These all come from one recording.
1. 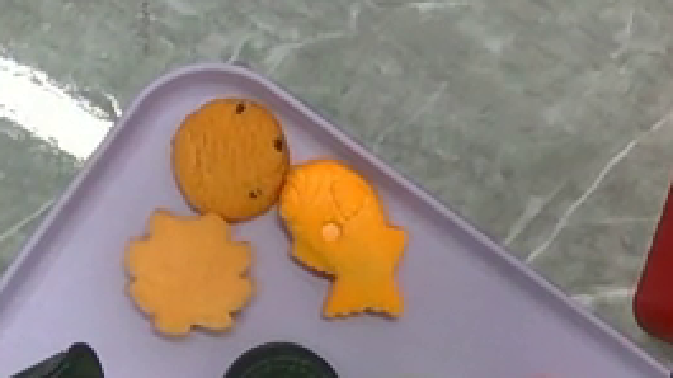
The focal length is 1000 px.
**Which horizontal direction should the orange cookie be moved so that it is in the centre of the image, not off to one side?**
right

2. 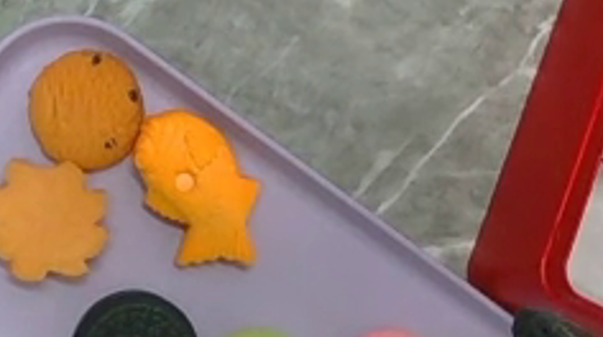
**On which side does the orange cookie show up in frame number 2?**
left

